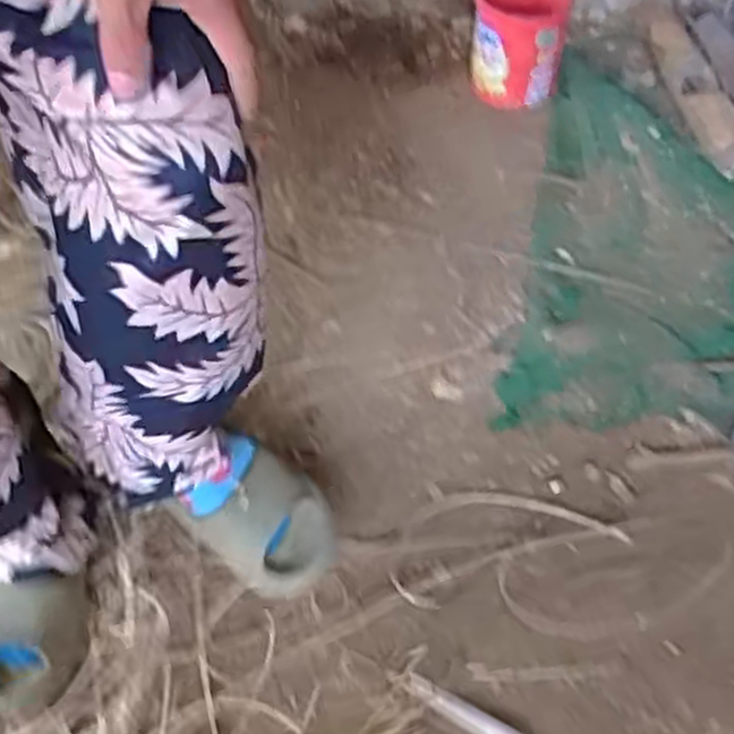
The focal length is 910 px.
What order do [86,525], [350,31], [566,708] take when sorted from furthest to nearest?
[350,31] > [86,525] > [566,708]

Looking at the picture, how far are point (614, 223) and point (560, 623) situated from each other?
57.3cm

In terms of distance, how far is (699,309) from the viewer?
1107 mm

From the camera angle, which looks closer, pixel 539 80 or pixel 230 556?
pixel 230 556

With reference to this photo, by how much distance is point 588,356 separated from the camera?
1062mm

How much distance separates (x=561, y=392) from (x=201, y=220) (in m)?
0.609

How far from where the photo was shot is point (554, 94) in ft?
4.464

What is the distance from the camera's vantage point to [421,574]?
0.897m

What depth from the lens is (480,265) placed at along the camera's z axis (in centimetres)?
116.1

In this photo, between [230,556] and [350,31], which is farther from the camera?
[350,31]

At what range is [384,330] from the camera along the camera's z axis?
3.635 ft

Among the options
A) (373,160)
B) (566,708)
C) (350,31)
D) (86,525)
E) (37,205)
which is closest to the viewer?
(37,205)

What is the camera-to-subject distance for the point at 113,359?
0.611m

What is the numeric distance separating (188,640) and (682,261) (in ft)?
2.490

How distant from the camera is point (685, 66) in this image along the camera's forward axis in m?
1.363

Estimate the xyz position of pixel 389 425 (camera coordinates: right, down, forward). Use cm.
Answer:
(2.5, 6.6, 102.6)

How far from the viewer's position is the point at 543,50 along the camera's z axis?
1294mm

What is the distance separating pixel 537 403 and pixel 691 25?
75.6cm

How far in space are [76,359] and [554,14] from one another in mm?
934

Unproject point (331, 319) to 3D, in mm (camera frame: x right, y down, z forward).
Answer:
(-44, -58, 1116)

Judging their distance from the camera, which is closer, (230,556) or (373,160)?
(230,556)

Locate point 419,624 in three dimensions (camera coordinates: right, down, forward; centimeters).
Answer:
(5.0, 24.6, 87.0)

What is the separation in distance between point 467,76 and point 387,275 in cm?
43.7
